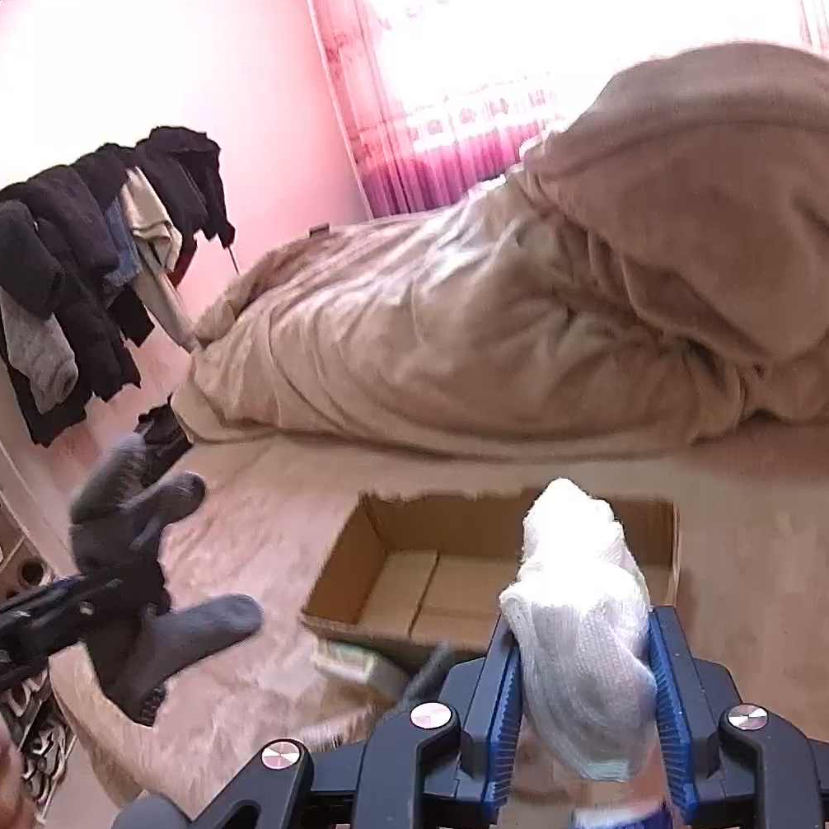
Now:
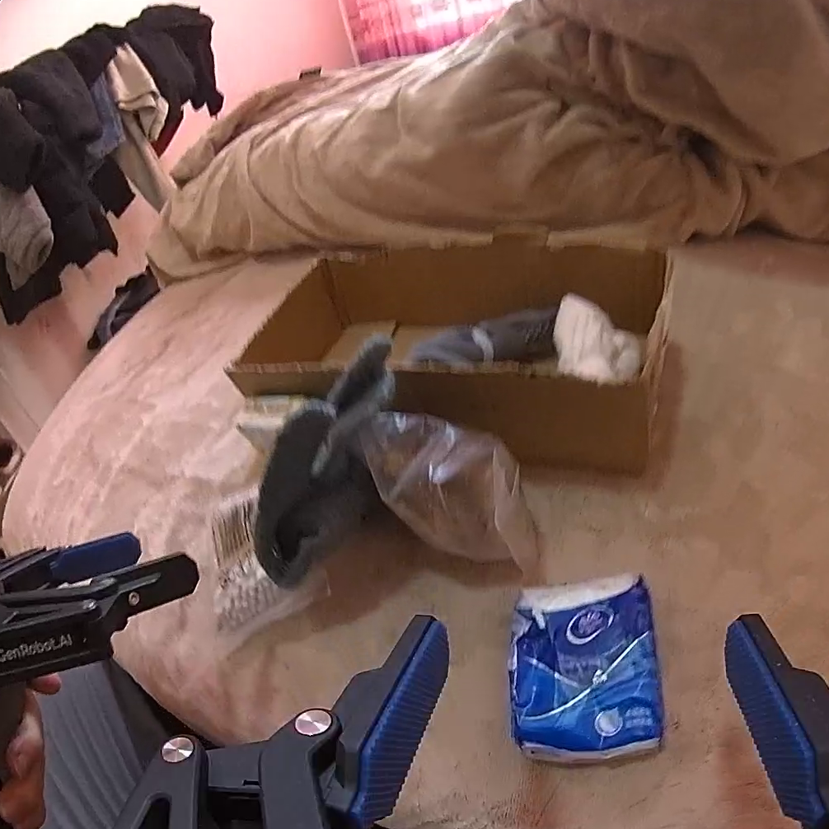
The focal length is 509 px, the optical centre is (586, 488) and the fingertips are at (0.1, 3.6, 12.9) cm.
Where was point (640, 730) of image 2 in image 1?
out of view
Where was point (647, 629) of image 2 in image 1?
out of view
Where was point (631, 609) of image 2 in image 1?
[657, 826]
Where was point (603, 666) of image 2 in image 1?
out of view
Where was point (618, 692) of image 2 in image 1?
out of view
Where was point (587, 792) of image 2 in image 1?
out of view
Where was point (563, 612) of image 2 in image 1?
out of view
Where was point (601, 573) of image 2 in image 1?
[633, 796]
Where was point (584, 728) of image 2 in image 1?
out of view
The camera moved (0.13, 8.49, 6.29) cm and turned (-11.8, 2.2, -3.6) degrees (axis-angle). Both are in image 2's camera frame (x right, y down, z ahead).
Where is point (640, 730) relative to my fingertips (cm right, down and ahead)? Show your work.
Same point in image 1: out of view, so can't triangulate
Depth by eye ≈ 17.2 cm
Right of the camera ≈ 2.0 cm
Down from the camera ≈ 8.9 cm
Offset = (right, down, depth) - fingertips = (2.0, 8.9, 17.2) - (0.1, 3.6, 12.9) = (1.9, 5.3, 4.3) cm
If I closed now, would that point be between the fingertips? no
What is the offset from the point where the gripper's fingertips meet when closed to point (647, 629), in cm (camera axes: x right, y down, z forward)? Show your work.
Same point in image 1: out of view, so can't triangulate
Depth by eye ≈ 19.3 cm
Right of the camera ≈ 2.4 cm
Down from the camera ≈ 5.5 cm
Offset = (right, down, depth) - fingertips = (2.4, 5.5, 19.3) - (0.1, 3.6, 12.9) = (2.3, 1.9, 6.4) cm
If I closed now, would that point be between the fingertips? no
